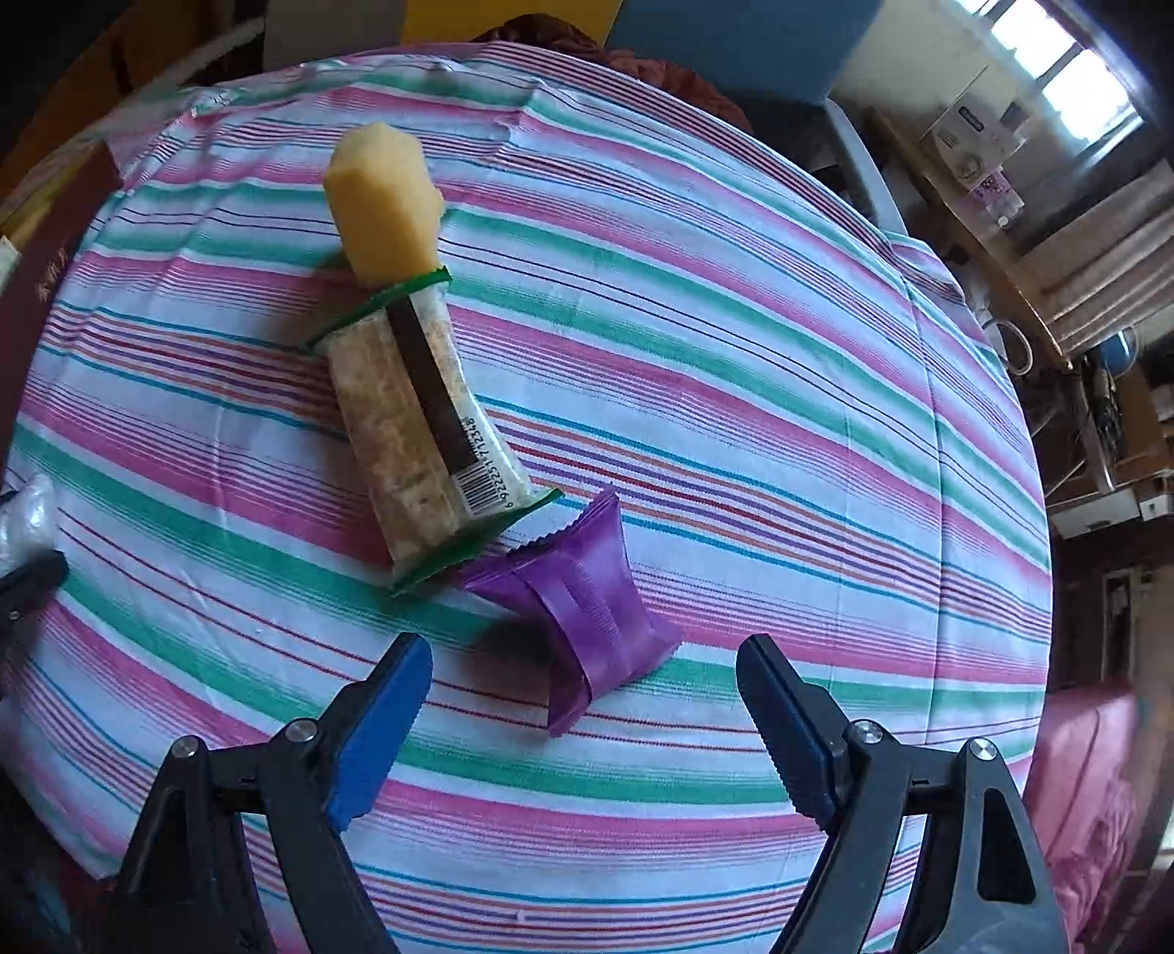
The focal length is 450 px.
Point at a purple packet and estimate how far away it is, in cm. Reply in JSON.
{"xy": [569, 581], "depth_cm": 13.2}
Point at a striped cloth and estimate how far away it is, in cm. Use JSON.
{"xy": [682, 326], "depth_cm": 19.6}
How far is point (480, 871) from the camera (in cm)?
11.8
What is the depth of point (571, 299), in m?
0.185
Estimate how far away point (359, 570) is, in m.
0.136
